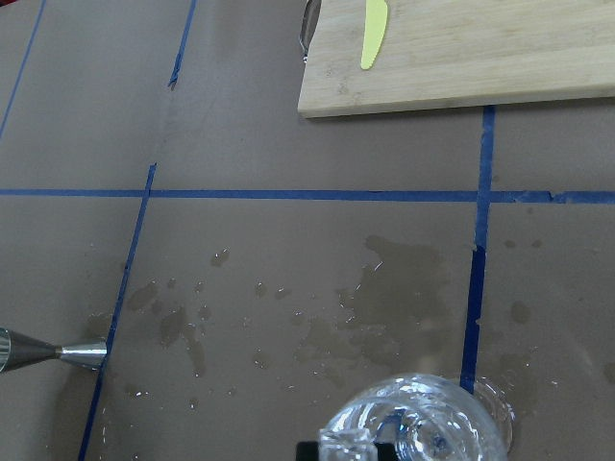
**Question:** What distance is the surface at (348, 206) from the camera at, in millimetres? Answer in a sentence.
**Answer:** The surface at (348, 206) appears at a camera distance of 427 millimeters.

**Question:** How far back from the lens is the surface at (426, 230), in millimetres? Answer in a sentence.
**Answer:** The surface at (426, 230) sits 386 millimeters from the camera.

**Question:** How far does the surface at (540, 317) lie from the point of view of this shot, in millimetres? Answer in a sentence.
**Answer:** From the lens, the surface at (540, 317) is about 330 millimeters away.

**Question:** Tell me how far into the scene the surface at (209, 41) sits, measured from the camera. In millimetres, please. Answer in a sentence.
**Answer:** The surface at (209, 41) lies at roughly 583 millimeters from the camera.

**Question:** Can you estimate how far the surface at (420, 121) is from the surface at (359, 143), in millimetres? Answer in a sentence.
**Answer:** The real-world distance between the surface at (359, 143) and the surface at (420, 121) is approximately 61 millimeters.

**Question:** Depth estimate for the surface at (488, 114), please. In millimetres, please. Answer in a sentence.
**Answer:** The surface at (488, 114) appears at a camera distance of 387 millimeters.

